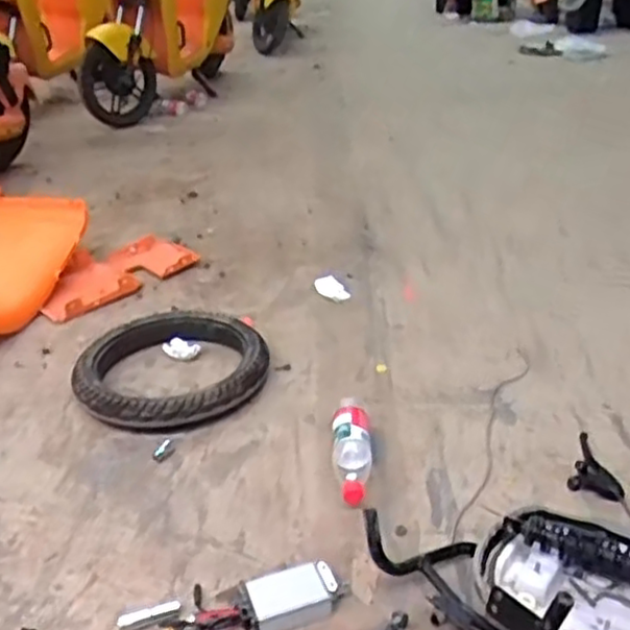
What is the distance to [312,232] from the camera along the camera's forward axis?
203.5 centimetres

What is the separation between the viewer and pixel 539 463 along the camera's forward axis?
123.6 cm

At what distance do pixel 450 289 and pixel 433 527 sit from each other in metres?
0.70

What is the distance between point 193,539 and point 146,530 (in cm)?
7.7

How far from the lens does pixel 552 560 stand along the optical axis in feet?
3.24

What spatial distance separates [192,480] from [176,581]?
207 mm

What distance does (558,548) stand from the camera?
3.288 feet

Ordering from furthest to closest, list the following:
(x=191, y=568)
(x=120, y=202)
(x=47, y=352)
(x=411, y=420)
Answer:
(x=120, y=202) > (x=47, y=352) > (x=411, y=420) > (x=191, y=568)

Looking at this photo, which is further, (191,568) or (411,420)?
(411,420)

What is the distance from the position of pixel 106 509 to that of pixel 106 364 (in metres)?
0.39

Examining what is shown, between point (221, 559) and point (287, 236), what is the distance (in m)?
1.09

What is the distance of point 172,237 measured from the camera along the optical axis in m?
2.00

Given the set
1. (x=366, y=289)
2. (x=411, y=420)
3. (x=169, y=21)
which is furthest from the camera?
(x=169, y=21)

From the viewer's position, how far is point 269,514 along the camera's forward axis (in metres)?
1.18

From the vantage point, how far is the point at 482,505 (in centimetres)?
115.7

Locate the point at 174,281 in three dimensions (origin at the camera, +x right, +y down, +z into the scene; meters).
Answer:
(-0.347, -0.084, 1.821)

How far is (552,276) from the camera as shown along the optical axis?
5.676 feet

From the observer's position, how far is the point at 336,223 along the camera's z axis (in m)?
2.07

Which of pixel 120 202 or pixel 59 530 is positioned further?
pixel 120 202

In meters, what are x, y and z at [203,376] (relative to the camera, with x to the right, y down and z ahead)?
(-0.227, 0.125, 1.513)

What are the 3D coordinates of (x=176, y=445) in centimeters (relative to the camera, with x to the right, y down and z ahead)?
(-24.3, 23.0, 130.6)

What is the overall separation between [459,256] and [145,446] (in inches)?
35.40

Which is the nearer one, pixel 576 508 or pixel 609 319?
pixel 576 508
